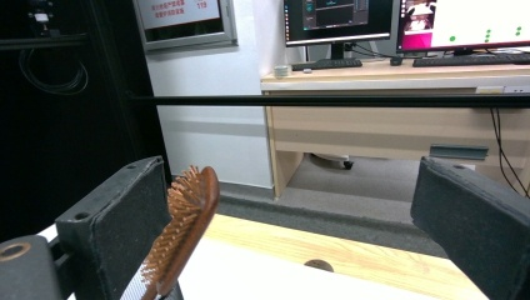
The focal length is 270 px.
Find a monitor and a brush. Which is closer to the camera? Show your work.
Monitor: at (334, 21), depth: about 151.6 cm
Brush: at (194, 190), depth: about 25.5 cm
Compare the depths: 25.5 < 151.6
Answer: brush
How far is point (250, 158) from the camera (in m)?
1.641
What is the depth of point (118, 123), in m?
1.483
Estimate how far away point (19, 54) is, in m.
1.170
